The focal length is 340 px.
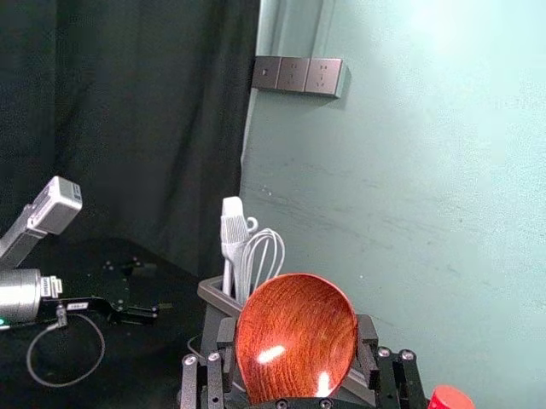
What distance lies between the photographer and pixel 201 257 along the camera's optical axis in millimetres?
1066

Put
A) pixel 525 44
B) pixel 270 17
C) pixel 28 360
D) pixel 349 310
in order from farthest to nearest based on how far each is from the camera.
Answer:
pixel 270 17 → pixel 525 44 → pixel 28 360 → pixel 349 310

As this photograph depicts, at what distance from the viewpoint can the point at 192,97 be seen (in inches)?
34.41

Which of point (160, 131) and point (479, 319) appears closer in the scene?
point (479, 319)

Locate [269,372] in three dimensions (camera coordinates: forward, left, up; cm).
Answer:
(15.3, 0.1, -7.7)

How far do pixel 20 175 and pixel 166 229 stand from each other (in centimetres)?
37.5

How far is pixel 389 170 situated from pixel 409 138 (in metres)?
0.085

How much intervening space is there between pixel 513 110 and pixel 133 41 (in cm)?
81.5

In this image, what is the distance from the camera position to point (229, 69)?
0.908 meters

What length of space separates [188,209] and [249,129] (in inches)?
11.72

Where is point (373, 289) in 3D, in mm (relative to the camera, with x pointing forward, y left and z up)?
(849, -255, -213)

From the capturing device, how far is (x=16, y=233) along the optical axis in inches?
12.24

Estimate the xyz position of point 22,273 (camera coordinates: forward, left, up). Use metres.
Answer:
(0.354, 0.266, -0.073)

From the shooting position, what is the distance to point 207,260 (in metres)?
1.079

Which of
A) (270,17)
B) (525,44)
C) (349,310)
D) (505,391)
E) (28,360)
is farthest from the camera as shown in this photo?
(270,17)

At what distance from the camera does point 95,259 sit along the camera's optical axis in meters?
0.754

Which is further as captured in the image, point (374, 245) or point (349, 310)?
point (374, 245)

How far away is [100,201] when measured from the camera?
823 mm

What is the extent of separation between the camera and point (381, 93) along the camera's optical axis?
78.6 centimetres

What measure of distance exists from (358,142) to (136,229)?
0.625 m

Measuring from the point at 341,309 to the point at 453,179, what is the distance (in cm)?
68.1

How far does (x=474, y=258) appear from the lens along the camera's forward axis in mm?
720

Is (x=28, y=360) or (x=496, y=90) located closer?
(x=28, y=360)
